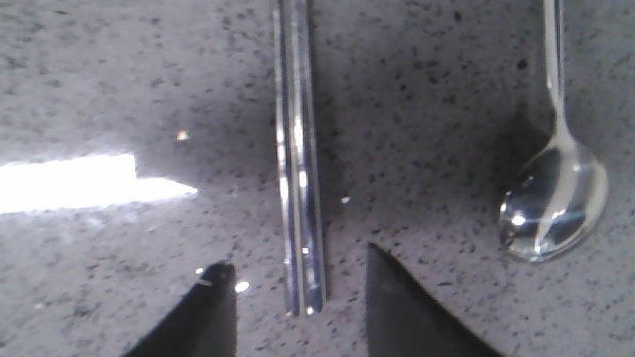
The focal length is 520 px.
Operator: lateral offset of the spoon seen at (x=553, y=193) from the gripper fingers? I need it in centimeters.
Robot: It comes to 8.2 centimeters to the right.
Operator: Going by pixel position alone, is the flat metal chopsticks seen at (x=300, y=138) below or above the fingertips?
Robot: In the image, the flat metal chopsticks seen at (x=300, y=138) is above the fingertips.
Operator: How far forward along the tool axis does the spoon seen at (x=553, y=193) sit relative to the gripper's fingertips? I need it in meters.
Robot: Roughly 0.060 meters ahead of the tips.
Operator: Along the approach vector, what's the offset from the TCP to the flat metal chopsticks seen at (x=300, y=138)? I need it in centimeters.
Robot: About 6.4 centimeters, forward only.
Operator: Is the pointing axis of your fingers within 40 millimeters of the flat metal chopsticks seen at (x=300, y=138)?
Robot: yep
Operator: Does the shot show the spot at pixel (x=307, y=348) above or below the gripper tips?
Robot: In the shot, the spot at pixel (x=307, y=348) is below the gripper tips.
